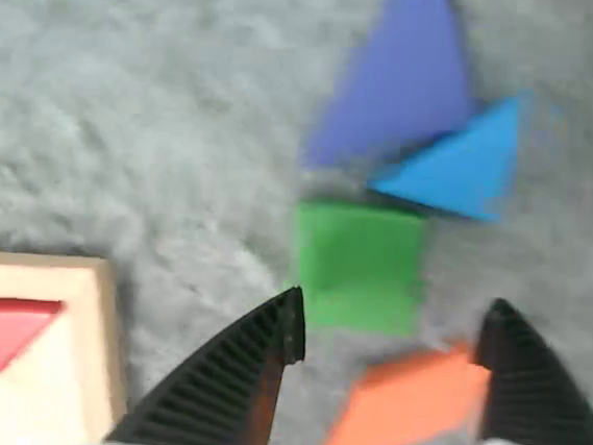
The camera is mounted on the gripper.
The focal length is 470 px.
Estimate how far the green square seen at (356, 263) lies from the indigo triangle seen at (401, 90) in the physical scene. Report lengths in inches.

roughly 1.9 in

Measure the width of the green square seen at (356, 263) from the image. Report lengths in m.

roughly 0.034 m

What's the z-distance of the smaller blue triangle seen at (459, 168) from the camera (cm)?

roughly 12.7 cm

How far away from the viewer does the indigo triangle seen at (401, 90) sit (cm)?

roughly 12.2 cm

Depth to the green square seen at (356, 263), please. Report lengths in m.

roughly 0.132 m

